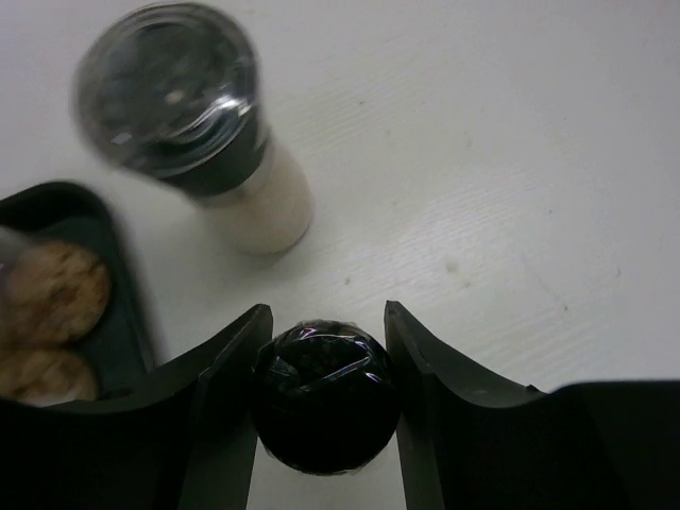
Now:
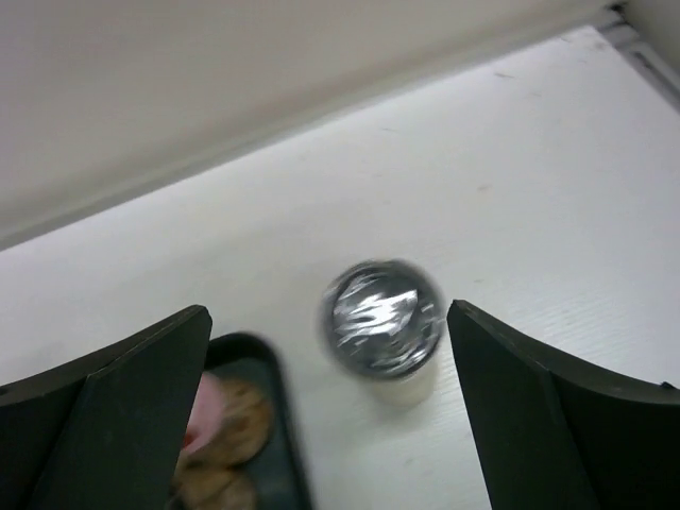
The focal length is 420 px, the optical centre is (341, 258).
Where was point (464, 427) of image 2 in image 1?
[344, 275]
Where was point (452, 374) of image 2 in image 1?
[329, 214]
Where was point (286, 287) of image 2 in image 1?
hidden
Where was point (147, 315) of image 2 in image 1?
out of view
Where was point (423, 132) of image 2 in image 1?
out of view
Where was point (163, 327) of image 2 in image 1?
on the gripper
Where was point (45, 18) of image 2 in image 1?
out of view
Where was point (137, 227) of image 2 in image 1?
out of view
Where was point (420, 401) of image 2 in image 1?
[291, 248]
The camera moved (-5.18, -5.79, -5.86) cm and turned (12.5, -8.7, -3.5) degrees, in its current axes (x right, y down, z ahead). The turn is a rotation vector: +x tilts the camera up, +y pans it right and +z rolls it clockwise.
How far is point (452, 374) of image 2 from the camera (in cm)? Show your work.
In image 1: (329, 214)
Lens distortion: small
Without the rotation = (329, 214) rotated by (-12.5, 8.7, 3.5) degrees = (393, 307)
Disparity in y = 307 − 374 = -67 px
Pixels from centre = 307 − 258 = 49 px
Depth = (focal length × move down − pixels from centre × move ahead) / disparity = (420 × (-5.79) − 49 × (-5.86)) / (-67) = (-2431.8 − (-287.14)) / (-67) = -2144.66 / (-67) = 32.0 cm
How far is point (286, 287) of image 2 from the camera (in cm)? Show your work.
In image 1: hidden, so can't triangulate
Depth by eye ≈ 37.7 cm
